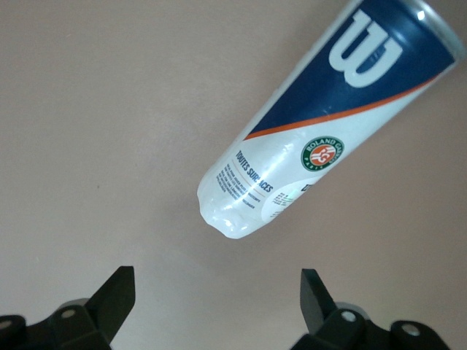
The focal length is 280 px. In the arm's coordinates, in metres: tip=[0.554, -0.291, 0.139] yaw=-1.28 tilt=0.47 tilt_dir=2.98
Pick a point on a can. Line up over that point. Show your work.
Can: at (384, 50)
Spot straight below the gripper: (243, 209)
Offset right in the picture ≈ 0.080 m
Offset up in the picture ≈ 0.119 m
Picture right, in the arm's axes = (cos(yaw), sin(yaw)) = (cos(-1.28), sin(-1.28)) = (0.287, -0.958)
Picture up, in the arm's axes = (-sin(yaw), cos(yaw)) = (0.958, 0.287)
Move = offset right × picture right + offset up × picture up = 0.080 × (0.287, -0.958) + 0.119 × (0.958, 0.287) = (0.137, -0.042) m
New position = tip + move = (0.554, -0.291) + (0.137, -0.042) = (0.691, -0.333) m
Length of the move = √(0.137² + (-0.042)²) = 0.143 m
Already lined up (within 0.02 m)? 0.143 ≥ 0.02, so no
